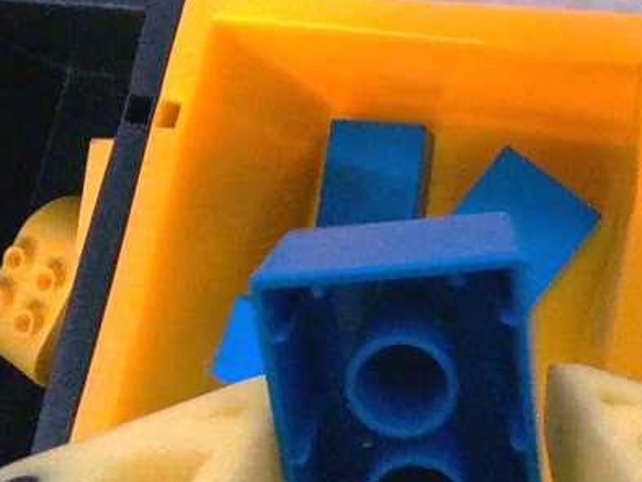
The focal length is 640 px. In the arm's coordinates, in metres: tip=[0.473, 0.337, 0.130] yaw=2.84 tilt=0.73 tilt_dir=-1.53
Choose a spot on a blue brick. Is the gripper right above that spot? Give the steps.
Blue brick: at (391, 298)
Going straight down, the gripper lands at: (421, 399)
Gap right in the picture ≈ 0.002 m
Gap up in the picture ≈ 0.013 m
Picture right, in the arm's axes = (cos(yaw), sin(yaw)) = (cos(2.84), sin(2.84)) = (-0.955, 0.297)
Picture up, in the arm's axes = (-sin(yaw), cos(yaw)) = (-0.297, -0.955)
Move = gap right × picture right + gap up × picture up = 0.002 × (-0.955, 0.297) + 0.013 × (-0.297, -0.955) = (-0.006, -0.012) m
Goal = tip + move = (0.473, 0.337) + (-0.006, -0.012) = (0.467, 0.325) m
Distance to move = √((-0.006)² + (-0.012)²) = 0.013 m
Lined up (within 0.02 m)? 0.013 < 0.02, so yes
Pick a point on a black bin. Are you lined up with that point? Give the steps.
Black bin: at (115, 185)
Going straight down, the gripper lands at: (421, 399)
Gap right in the picture ≈ -0.085 m
Gap up in the picture ≈ 0.043 m
Picture right, in the arm's axes = (cos(yaw), sin(yaw)) = (cos(2.84), sin(2.84)) = (-0.955, 0.297)
Picture up, in the arm's axes = (-sin(yaw), cos(yaw)) = (-0.297, -0.955)
Move = gap right × picture right + gap up × picture up = -0.085 × (-0.955, 0.297) + 0.043 × (-0.297, -0.955) = (0.068, -0.066) m
Goal = tip + move = (0.473, 0.337) + (0.068, -0.066) = (0.541, 0.271) m
Distance to move = √(0.068² + (-0.066)²) = 0.095 m
Lined up (within 0.02 m)? 0.095 ≥ 0.02, so no
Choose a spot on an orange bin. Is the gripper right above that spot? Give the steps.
Orange bin: at (422, 35)
Going straight down, the gripper lands at: (421, 399)
Gap right in the picture ≈ -0.007 m
Gap up in the picture ≈ 0.070 m
Picture right, in the arm's axes = (cos(yaw), sin(yaw)) = (cos(2.84), sin(2.84)) = (-0.955, 0.297)
Picture up, in the arm's axes = (-sin(yaw), cos(yaw)) = (-0.297, -0.955)
Move = gap right × picture right + gap up × picture up = -0.007 × (-0.955, 0.297) + 0.070 × (-0.297, -0.955) = (-0.014, -0.069) m
Goal = tip + move = (0.473, 0.337) + (-0.014, -0.069) = (0.459, 0.268) m
Distance to move = √((-0.014)² + (-0.069)²) = 0.070 m
Lined up (within 0.02 m)? 0.070 ≥ 0.02, so no
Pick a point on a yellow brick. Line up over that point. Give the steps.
Yellow brick: at (22, 304)
Going straight down, the gripper lands at: (421, 399)
Gap right in the picture ≈ -0.170 m
Gap up in the picture ≈ 0.016 m
Picture right, in the arm's axes = (cos(yaw), sin(yaw)) = (cos(2.84), sin(2.84)) = (-0.955, 0.297)
Picture up, in the arm's axes = (-sin(yaw), cos(yaw)) = (-0.297, -0.955)
Move = gap right × picture right + gap up × picture up = -0.170 × (-0.955, 0.297) + 0.016 × (-0.297, -0.955) = (0.158, -0.066) m
Goal = tip + move = (0.473, 0.337) + (0.158, -0.066) = (0.631, 0.271) m
Distance to move = √(0.158² + (-0.066)²) = 0.171 m
Lined up before the move (within 0.02 m)? 0.171 ≥ 0.02, so no
